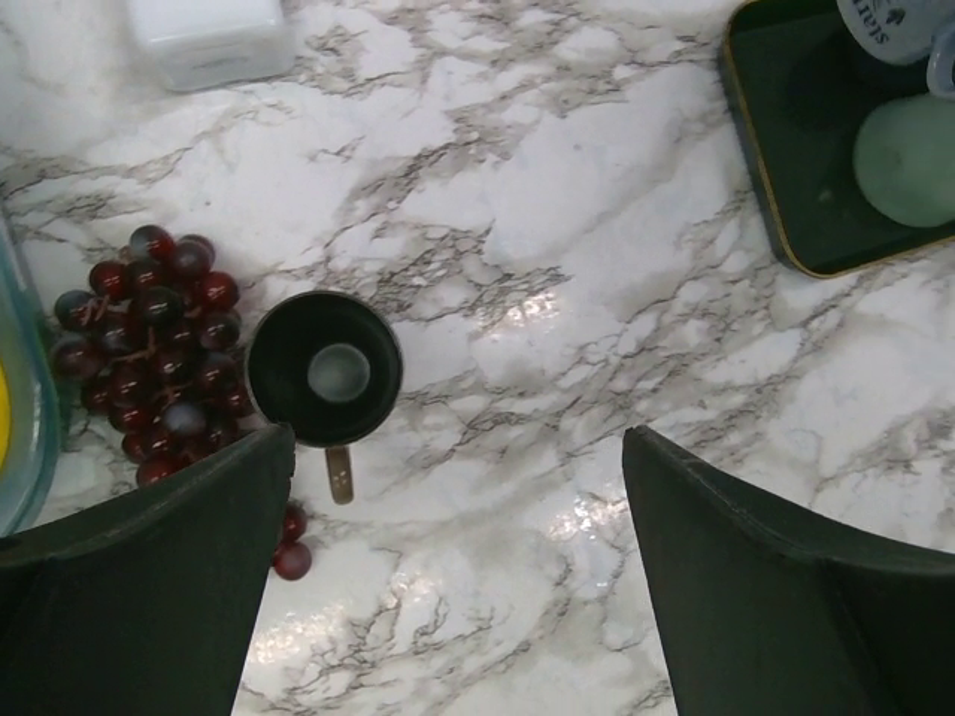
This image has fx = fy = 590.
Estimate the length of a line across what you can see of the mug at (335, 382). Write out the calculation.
Real span ~ 6.7 cm
Opposite edges: (272, 309), (375, 429)
Span in the image = sqrt((375 - 272)**2 + (429 - 309)**2) = 158 px
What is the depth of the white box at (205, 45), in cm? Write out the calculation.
Real span ~ 7.4 cm
Opposite edges: (138, 45), (293, 45)
Span in the image = 293 - 138 = 155 px
Distance = focal length * real span / span in the image = 590 * 7.4 / 155 = 28.2 cm
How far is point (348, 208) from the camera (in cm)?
33.8
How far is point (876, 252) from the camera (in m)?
0.39
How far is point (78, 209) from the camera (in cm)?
31.4
